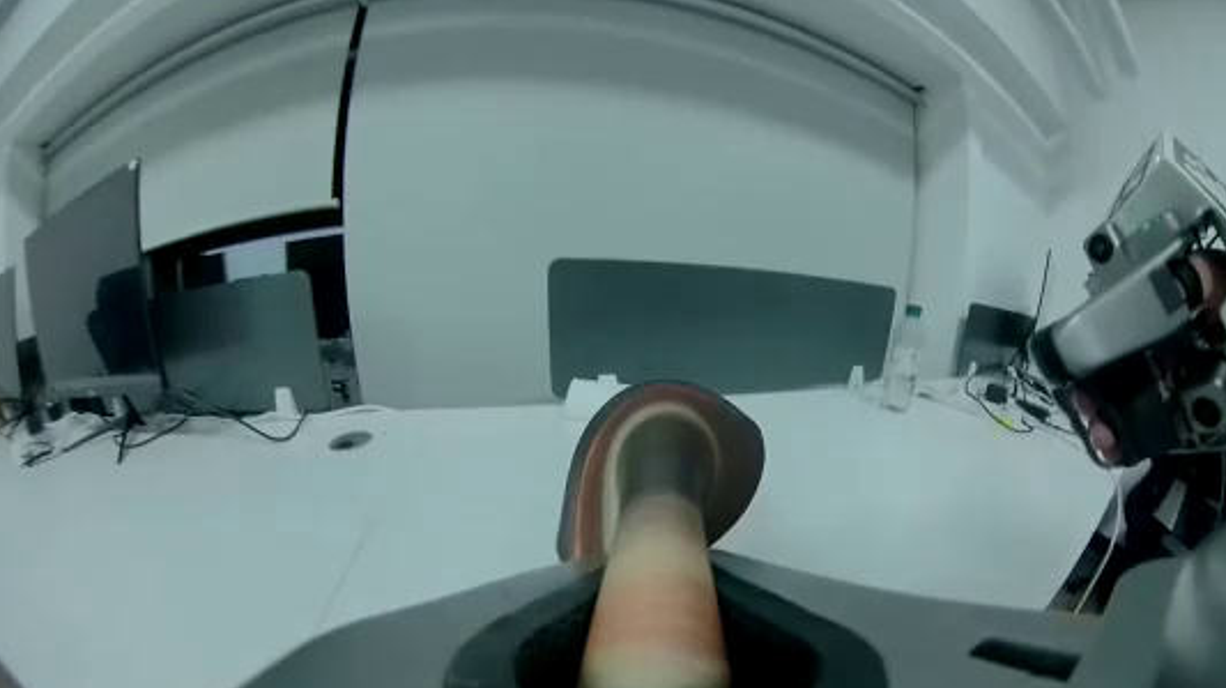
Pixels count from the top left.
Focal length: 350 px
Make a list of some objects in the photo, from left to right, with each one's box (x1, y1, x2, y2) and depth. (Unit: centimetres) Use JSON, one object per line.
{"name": "grey desk divider panel", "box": [547, 258, 895, 398], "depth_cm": 63.5}
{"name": "clear plastic bottle", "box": [883, 304, 925, 412], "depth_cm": 60.5}

